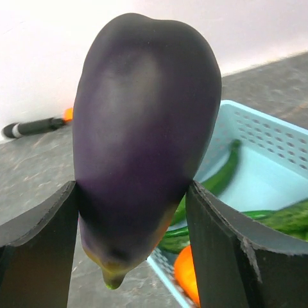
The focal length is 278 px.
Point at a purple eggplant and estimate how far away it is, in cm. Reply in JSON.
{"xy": [145, 128], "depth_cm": 11.3}
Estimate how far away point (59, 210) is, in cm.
10.2
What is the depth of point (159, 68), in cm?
10.9
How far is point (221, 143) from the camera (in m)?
0.39
